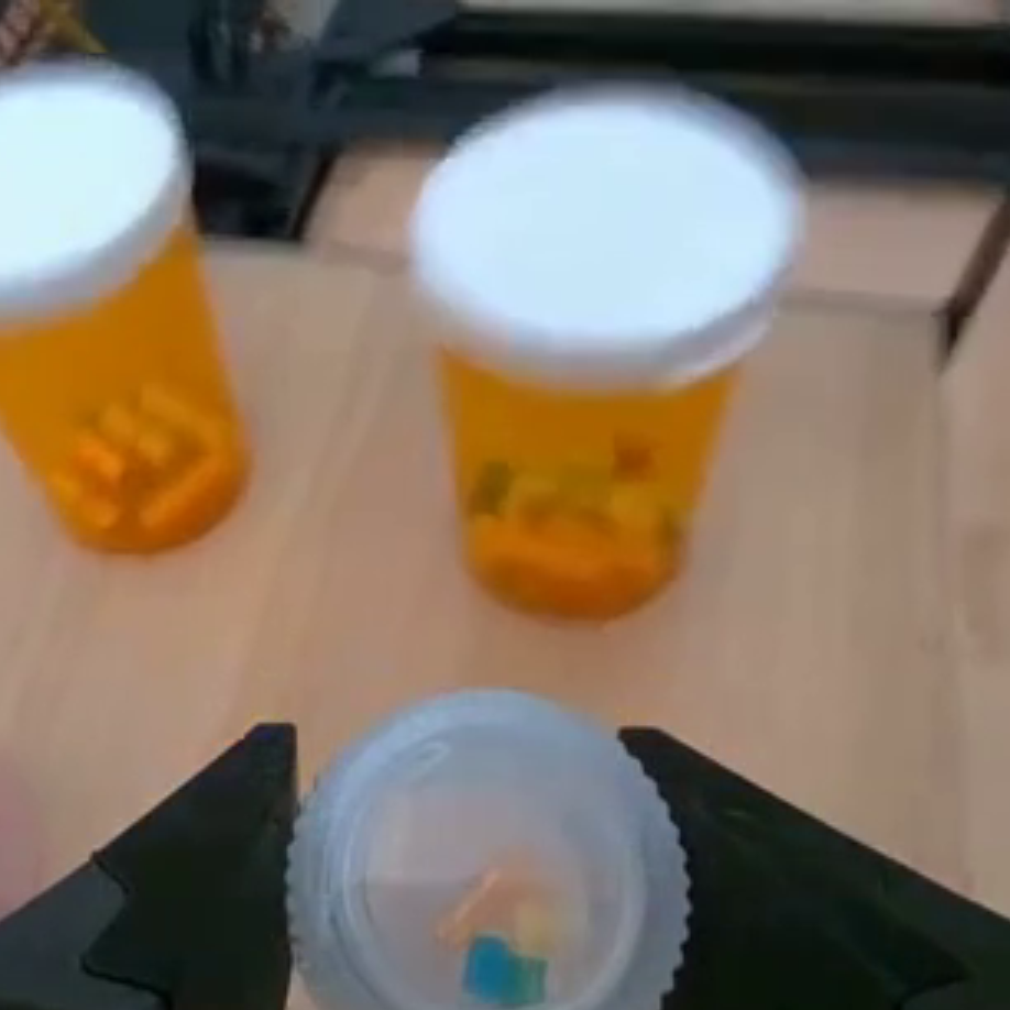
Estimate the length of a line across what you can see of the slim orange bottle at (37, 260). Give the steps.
True size ≈ 7.4 cm
Edge pixels: (1, 79), (94, 545)
Size in the image = √((94 − 1)² + (545 − 79)²) = 475 px
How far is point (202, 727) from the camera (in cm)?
17.1
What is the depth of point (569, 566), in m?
0.16
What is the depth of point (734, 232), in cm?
12.4
